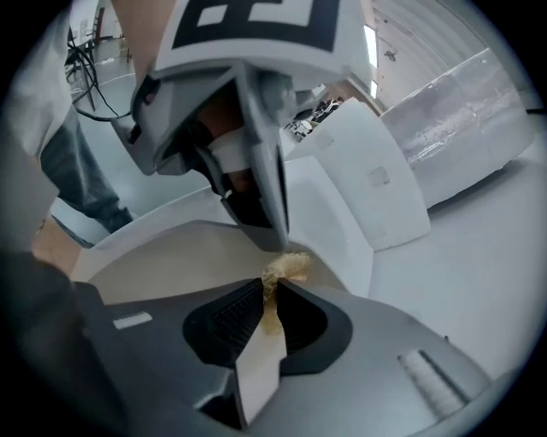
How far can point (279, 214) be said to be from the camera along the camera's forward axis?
0.097 metres

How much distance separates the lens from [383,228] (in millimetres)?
358

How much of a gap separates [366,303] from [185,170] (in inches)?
5.98

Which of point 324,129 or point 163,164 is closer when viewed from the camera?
point 163,164

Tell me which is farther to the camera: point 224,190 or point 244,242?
point 244,242

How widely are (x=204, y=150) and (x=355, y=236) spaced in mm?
431

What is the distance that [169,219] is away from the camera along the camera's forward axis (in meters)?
0.118

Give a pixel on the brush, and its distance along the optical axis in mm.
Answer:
(286, 267), 113 mm

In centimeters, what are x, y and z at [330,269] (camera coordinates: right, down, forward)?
(7.1, 6.8, 14.1)

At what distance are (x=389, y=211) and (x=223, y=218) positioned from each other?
474 millimetres

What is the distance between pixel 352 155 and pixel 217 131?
41.8cm

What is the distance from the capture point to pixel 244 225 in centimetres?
10.5

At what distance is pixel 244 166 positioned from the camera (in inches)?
3.01

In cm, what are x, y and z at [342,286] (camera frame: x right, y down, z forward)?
(8.9, 9.2, 13.7)

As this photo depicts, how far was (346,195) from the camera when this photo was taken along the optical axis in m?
0.400

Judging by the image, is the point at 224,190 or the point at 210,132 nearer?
the point at 210,132

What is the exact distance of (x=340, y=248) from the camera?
298mm

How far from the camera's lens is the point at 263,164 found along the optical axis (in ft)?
0.229
